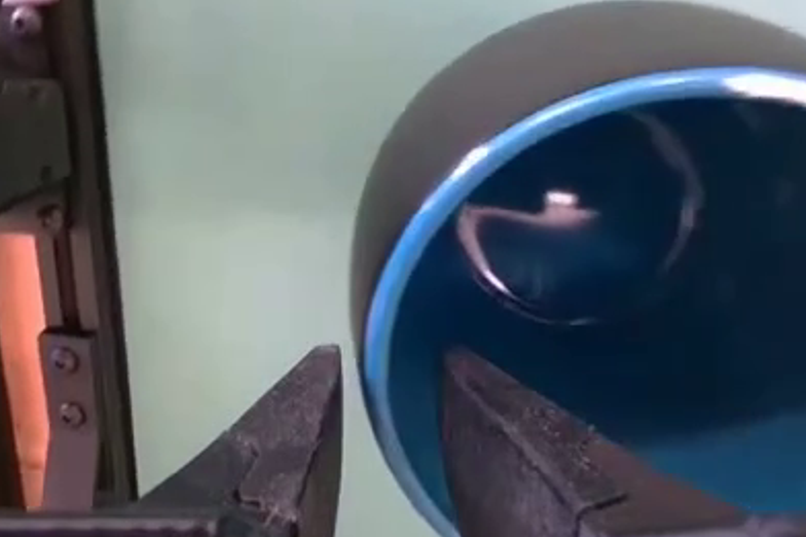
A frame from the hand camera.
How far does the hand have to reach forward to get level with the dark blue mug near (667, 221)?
5.9 centimeters
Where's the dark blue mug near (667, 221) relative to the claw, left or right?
right
